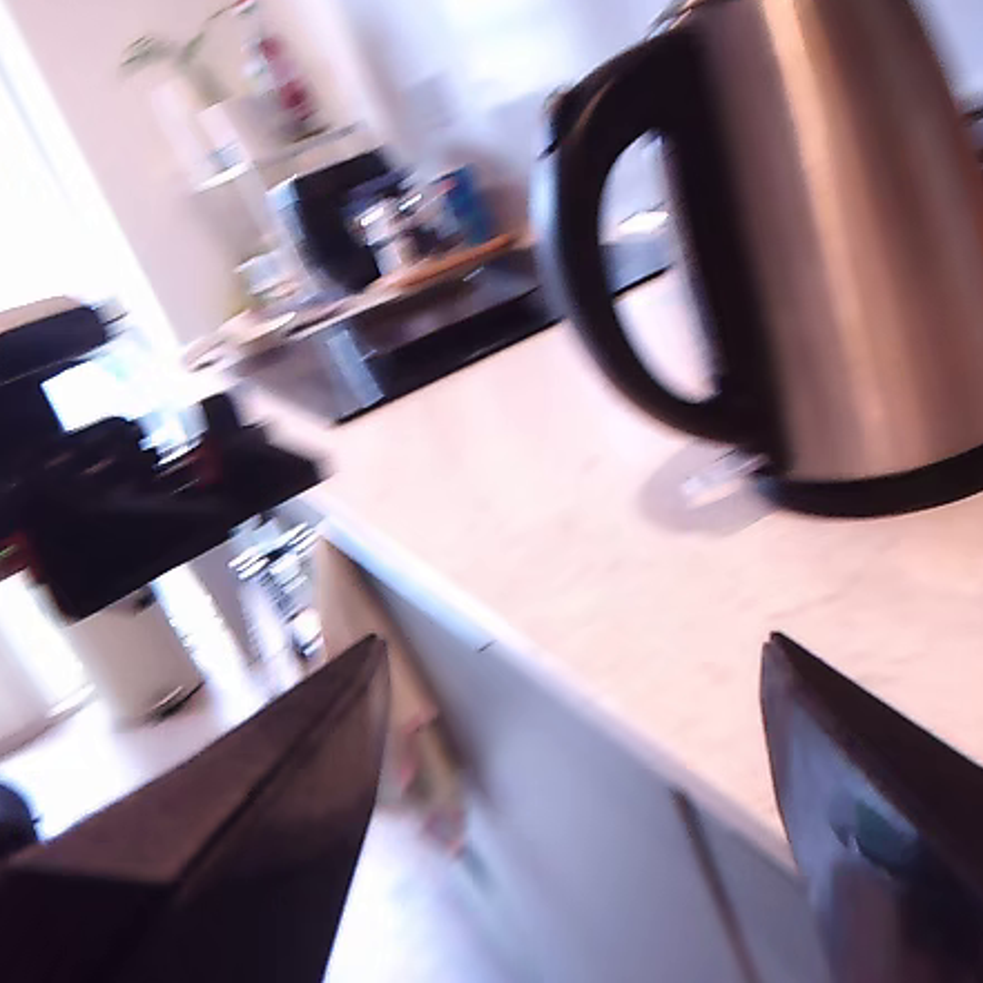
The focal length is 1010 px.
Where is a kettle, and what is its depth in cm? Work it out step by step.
Location: (834, 226)
Edge pixels: (681, 0), (877, 515)
Apparent span = √((877 − 681)² + (515 − 0)²) = 551 px
Physical span ≈ 24.7 cm
Distance from the camera = focal length × physical span / apparent span = 1010 × 24.7 / 551 = 45.3 cm
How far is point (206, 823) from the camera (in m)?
0.084
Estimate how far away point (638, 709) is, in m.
0.399
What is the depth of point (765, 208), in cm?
44.5
